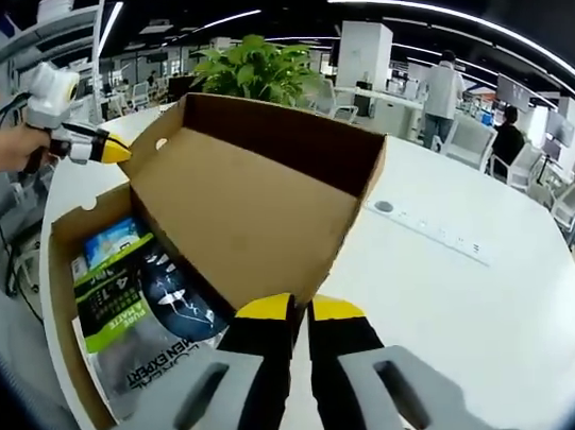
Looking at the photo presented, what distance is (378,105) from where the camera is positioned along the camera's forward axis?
8.689 ft

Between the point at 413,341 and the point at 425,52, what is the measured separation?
7.33 meters

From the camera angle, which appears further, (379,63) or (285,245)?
(379,63)

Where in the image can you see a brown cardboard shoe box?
(65, 296)

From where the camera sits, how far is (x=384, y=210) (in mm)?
405

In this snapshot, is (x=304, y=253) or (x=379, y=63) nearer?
(x=304, y=253)

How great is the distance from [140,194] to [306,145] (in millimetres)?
217

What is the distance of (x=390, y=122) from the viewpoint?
2649mm

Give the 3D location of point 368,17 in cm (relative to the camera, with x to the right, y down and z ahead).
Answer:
(189.6, -474.3, 354.9)

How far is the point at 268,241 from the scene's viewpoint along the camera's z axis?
0.18 metres

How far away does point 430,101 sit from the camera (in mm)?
1900

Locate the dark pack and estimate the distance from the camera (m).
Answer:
(139, 317), 0.135 m

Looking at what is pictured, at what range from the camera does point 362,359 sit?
0.06 metres

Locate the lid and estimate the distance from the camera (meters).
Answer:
[246,201], 0.206 meters

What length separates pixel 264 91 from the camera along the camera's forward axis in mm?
543

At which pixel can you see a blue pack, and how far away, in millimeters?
(113,241), 251 millimeters

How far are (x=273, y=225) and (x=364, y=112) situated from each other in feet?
16.74

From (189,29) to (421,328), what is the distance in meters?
7.64

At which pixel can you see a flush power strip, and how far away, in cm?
(426,227), 36.5 cm

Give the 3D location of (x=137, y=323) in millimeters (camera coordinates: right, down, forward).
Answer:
(-117, 87, 131)

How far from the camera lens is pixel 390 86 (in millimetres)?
4577

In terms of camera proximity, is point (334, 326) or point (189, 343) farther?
point (189, 343)
